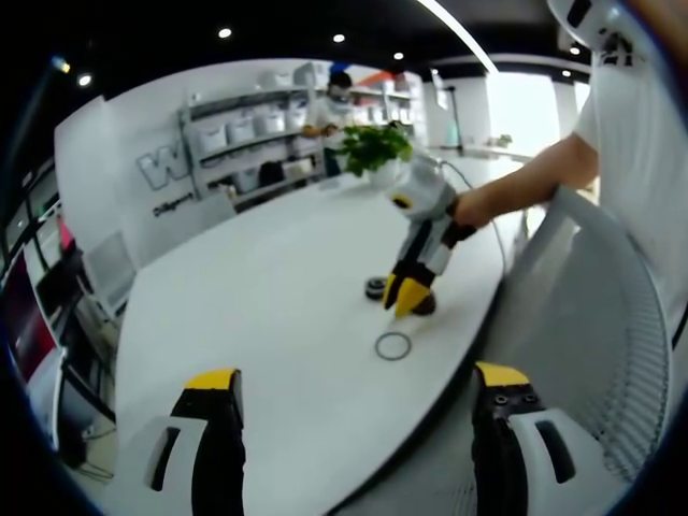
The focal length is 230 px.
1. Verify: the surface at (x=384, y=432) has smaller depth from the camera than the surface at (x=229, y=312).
yes
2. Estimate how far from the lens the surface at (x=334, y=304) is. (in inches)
14
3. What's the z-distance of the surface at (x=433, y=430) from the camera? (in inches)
7
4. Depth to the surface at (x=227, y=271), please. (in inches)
21
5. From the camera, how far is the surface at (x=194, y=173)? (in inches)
77
